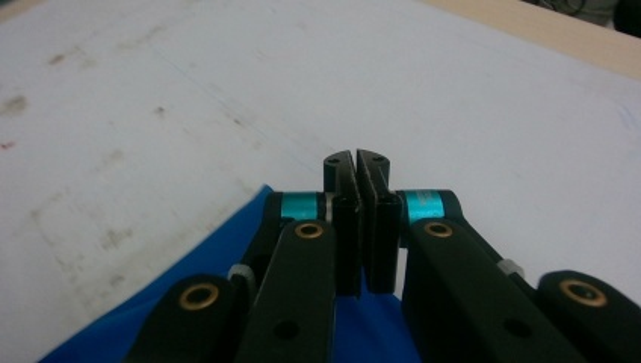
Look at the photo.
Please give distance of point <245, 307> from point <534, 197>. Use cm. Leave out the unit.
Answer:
19.7
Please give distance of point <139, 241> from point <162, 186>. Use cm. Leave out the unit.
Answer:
4.2
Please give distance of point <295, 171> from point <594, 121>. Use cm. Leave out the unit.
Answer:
20.5
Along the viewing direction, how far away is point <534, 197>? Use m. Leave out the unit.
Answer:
0.197
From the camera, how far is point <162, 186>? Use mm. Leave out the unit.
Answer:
238
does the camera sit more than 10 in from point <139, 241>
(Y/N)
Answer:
N
